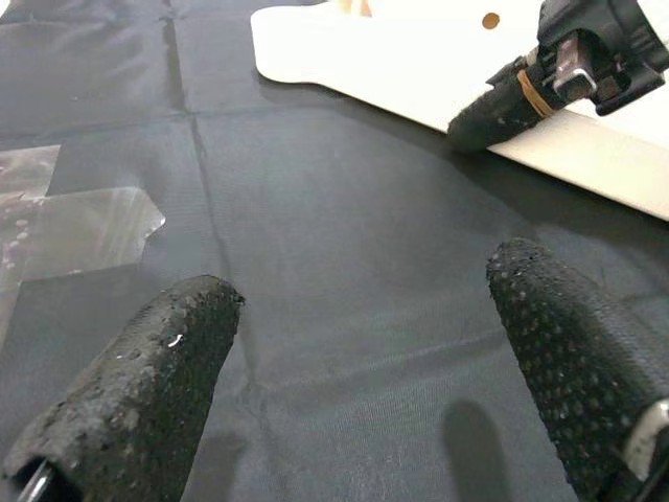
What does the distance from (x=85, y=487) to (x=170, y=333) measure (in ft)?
0.08

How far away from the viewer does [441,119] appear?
0.26m

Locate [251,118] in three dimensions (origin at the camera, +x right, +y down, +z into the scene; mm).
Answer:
(-60, -88, 288)

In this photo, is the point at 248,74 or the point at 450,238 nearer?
the point at 450,238

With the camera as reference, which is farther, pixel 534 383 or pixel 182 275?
pixel 182 275

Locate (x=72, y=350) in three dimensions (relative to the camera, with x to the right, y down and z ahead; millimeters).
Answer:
(-111, 43, 175)

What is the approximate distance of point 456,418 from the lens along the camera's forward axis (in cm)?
16.5

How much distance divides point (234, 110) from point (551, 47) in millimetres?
199

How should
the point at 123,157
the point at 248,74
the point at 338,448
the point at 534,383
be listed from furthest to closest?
1. the point at 248,74
2. the point at 123,157
3. the point at 338,448
4. the point at 534,383

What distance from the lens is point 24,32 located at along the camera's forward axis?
352 millimetres

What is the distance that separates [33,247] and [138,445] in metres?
0.19

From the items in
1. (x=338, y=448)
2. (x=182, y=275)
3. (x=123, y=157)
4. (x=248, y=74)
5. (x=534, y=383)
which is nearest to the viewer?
(x=534, y=383)

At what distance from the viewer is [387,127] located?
0.29m

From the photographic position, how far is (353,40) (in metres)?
0.27

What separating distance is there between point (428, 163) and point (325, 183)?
0.07m

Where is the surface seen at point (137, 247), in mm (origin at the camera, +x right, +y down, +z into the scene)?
(-101, -1, 211)

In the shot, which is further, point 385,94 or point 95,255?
point 385,94

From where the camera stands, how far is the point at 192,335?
7.6 cm

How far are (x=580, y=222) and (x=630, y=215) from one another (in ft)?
0.11

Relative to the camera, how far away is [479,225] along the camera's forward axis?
0.766 feet

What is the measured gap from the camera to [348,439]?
157 millimetres

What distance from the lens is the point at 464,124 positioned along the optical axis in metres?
0.24
